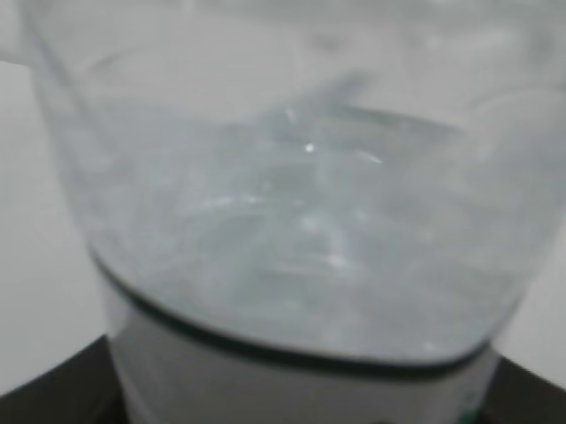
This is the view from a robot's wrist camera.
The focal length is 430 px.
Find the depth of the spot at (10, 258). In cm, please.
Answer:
28.0 cm, roughly.
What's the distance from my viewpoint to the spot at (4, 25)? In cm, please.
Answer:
I'd estimate 47.8 cm.
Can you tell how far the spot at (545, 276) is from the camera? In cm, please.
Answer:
Estimated at 29.1 cm.
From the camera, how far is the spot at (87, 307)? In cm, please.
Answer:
About 25.3 cm.
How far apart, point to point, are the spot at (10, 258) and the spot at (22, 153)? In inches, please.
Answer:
Approximately 5.1 in.
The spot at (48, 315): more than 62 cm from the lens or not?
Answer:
nope
